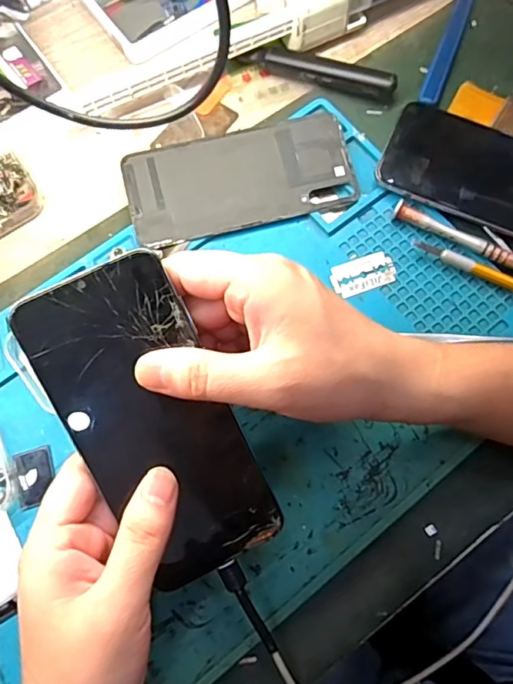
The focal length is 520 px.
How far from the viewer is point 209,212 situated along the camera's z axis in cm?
35.0

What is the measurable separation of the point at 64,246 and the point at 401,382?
0.808 feet

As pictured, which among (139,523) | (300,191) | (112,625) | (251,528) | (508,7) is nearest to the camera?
(112,625)

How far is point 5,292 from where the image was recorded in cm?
34.6

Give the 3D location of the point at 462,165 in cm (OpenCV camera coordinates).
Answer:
(13.9, -11.8, 35.3)

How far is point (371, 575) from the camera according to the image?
11.45 inches

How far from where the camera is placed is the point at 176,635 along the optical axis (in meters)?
0.28

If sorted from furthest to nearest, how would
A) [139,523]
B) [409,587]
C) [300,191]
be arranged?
[300,191]
[409,587]
[139,523]

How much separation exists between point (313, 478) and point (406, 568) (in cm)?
6.9

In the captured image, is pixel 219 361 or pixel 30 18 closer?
pixel 219 361

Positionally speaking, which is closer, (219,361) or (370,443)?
(219,361)

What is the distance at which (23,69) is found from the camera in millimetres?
395

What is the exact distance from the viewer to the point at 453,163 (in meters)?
0.35

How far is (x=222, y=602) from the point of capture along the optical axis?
0.29 m

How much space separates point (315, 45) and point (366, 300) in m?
0.20

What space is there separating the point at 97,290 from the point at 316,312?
98 mm

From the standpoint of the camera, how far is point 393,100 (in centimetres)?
38.5

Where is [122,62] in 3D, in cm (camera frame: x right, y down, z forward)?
(-10.3, -21.5, 40.5)

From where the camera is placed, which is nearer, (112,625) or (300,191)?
(112,625)

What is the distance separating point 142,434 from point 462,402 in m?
0.15

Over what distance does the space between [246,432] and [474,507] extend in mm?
137

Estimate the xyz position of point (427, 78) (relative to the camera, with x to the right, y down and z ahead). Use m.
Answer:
(0.126, -0.193, 0.385)

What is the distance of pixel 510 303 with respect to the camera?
0.33 m
